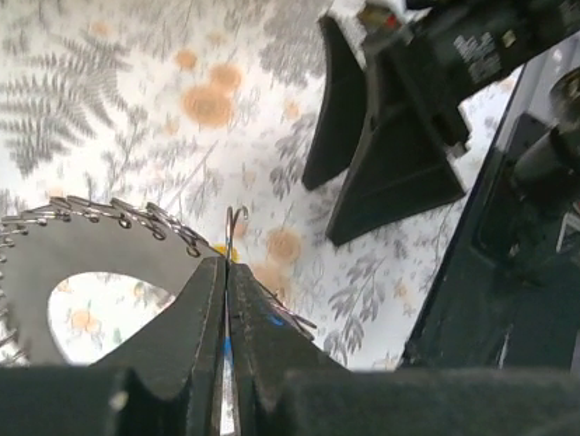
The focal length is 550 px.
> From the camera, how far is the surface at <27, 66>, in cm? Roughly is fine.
42
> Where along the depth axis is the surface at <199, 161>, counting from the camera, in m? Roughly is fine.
0.43
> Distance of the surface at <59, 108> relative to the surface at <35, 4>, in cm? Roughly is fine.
12
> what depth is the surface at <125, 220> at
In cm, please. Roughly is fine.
16
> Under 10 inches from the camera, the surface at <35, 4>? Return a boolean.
false
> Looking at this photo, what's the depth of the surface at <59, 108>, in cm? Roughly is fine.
42
